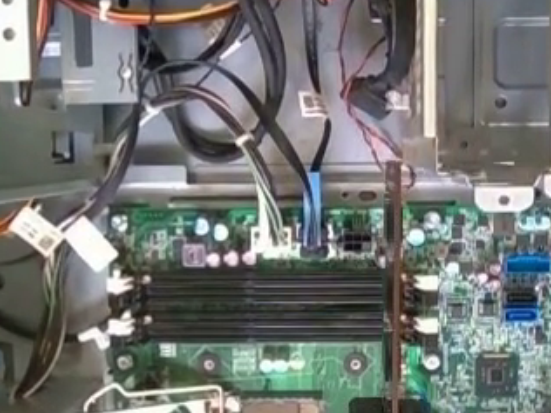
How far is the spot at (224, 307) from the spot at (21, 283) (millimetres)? 110
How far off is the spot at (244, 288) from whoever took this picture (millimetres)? 345
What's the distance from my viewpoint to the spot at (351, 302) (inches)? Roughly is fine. 13
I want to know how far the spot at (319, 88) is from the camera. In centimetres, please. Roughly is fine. 34
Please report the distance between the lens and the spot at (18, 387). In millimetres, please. 355
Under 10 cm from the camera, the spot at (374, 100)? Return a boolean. false
